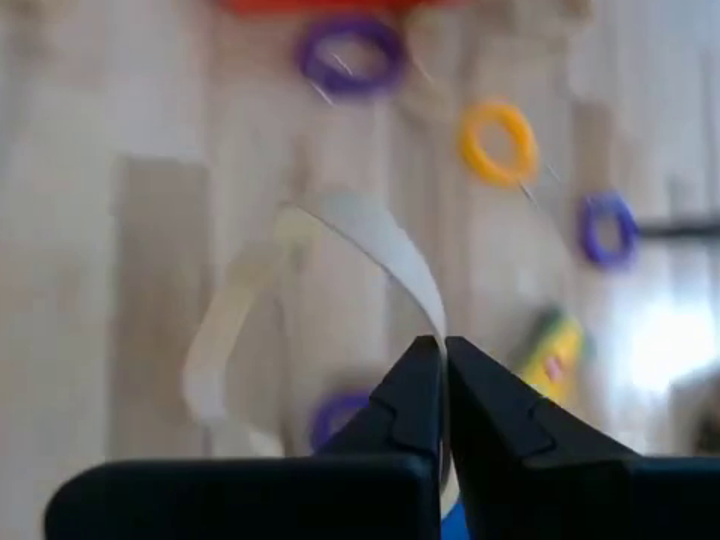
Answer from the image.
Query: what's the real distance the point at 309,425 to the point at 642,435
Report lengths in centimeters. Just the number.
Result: 23.5
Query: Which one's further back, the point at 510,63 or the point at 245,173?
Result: point at 510,63
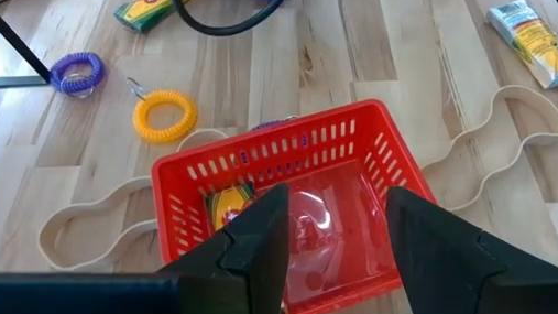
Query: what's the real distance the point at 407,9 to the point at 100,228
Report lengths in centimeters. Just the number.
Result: 34.1
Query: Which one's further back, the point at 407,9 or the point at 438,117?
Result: point at 407,9
